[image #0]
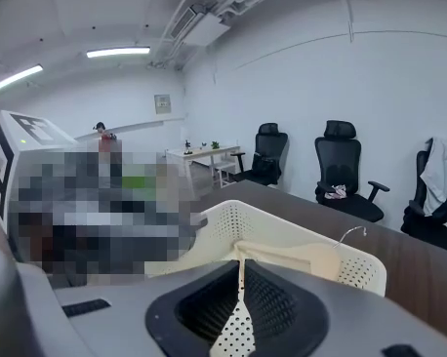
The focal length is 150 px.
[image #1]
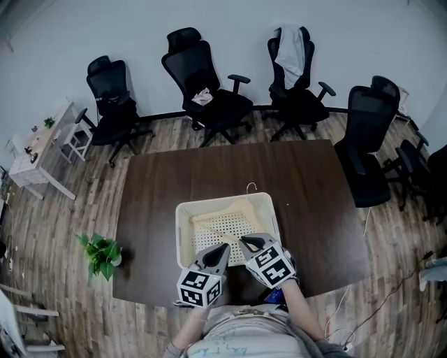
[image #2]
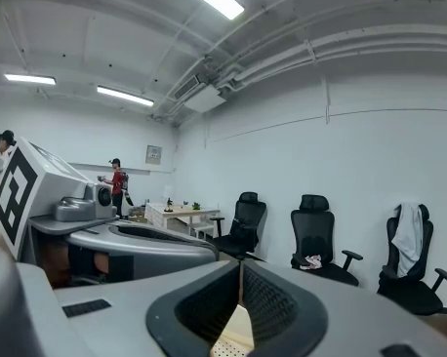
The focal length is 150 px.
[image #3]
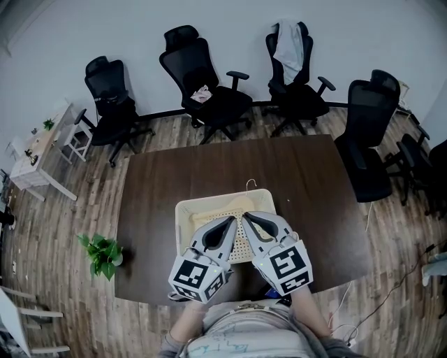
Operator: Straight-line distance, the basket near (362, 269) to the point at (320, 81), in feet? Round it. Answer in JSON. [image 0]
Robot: {"result_ft": 6}
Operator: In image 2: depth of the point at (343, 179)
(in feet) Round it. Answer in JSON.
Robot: {"result_ft": 4}
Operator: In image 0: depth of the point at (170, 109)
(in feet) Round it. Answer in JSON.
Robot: {"result_ft": 14}
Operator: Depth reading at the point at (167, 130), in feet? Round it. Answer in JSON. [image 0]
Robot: {"result_ft": 15}
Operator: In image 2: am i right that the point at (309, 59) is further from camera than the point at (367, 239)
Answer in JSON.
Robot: {"result": true}
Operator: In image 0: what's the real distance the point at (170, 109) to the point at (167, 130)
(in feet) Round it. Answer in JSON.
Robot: {"result_ft": 2}
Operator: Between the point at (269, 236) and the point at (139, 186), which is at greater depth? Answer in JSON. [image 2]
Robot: {"result": "point at (139, 186)"}
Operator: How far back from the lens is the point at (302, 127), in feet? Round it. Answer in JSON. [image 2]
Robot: {"result_ft": 6}
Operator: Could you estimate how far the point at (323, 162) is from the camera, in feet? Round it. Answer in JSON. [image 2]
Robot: {"result_ft": 5}
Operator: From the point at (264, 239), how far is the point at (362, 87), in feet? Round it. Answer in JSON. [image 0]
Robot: {"result_ft": 6}
